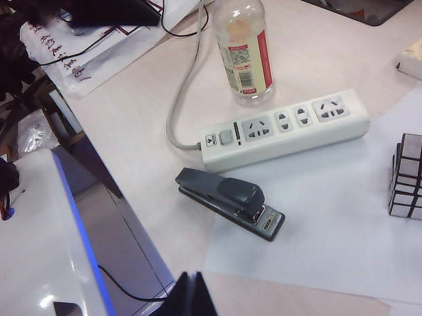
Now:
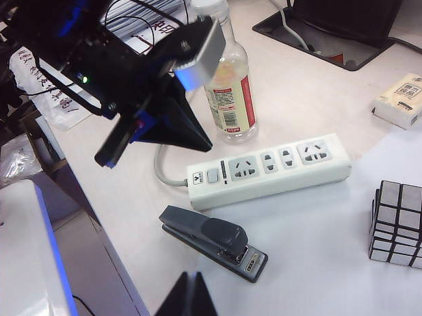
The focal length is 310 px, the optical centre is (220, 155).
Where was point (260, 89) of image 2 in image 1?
[274, 49]
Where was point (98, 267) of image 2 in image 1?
[119, 236]
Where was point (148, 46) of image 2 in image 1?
[158, 9]
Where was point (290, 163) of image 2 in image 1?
[305, 121]
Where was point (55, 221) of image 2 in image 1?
[75, 194]
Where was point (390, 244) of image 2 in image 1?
[411, 198]
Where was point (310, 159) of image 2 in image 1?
[327, 115]
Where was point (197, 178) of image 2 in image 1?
[210, 141]
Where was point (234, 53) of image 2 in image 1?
[250, 5]
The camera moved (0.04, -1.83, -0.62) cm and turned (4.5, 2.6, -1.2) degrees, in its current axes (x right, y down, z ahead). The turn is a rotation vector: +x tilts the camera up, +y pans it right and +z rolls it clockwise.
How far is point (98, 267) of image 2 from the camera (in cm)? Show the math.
In image 1: (119, 236)
Lens distortion: small
Corrected for the turn = (119, 236) rotated by (-4.5, -2.6, 1.2) degrees = (99, 262)
Disparity in y = 262 - 267 = -5 px, too small to triangulate
Depth ≈ 118.9 cm
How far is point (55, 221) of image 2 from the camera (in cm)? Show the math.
In image 1: (75, 194)
Lens distortion: small
Corrected for the turn = (75, 194) rotated by (-4.5, -2.6, 1.2) degrees = (54, 217)
Disparity in y = 217 - 221 = -4 px, too small to triangulate
Depth ≈ 134.5 cm
